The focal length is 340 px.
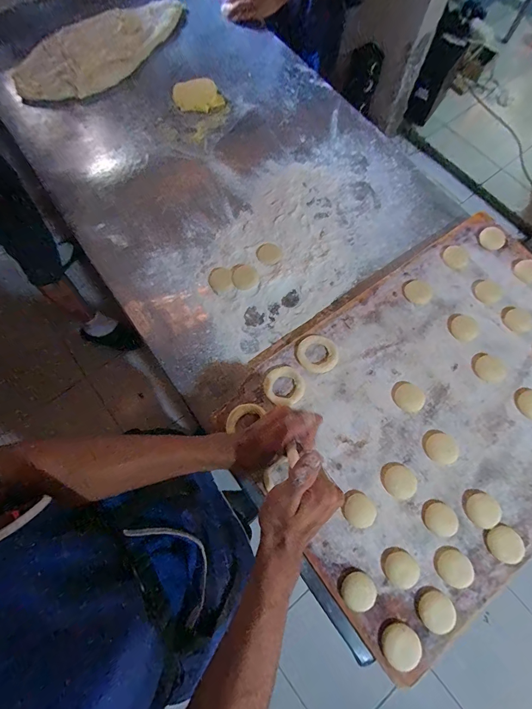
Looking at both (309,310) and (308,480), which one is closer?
(308,480)

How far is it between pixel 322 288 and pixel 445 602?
1.567 feet

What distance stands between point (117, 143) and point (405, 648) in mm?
956

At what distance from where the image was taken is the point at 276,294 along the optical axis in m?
0.586

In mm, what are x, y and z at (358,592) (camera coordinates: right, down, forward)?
(114, 294, 421)

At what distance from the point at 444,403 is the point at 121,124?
2.701 feet

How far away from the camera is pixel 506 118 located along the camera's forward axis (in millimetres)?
2127

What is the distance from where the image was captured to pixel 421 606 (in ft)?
1.388

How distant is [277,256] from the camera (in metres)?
0.614

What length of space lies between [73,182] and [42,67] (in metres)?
0.350

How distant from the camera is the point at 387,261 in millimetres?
637

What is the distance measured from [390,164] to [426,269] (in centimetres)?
27.1

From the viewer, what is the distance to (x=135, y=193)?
2.233 ft

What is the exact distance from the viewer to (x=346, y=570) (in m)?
0.440

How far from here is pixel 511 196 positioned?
77.23 inches

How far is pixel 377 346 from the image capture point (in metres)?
0.547

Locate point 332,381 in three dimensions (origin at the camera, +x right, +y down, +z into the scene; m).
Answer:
(0.102, 0.042, 0.523)

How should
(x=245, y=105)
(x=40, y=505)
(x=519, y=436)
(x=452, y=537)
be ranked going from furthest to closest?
(x=245, y=105) → (x=519, y=436) → (x=452, y=537) → (x=40, y=505)

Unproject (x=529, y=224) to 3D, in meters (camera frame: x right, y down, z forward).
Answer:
(1.493, -0.740, 1.936)

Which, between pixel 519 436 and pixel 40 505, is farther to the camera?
pixel 519 436

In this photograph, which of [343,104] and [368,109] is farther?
[368,109]

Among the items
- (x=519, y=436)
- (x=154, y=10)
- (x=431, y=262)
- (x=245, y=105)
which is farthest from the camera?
(x=154, y=10)

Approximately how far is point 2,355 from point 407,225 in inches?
27.02
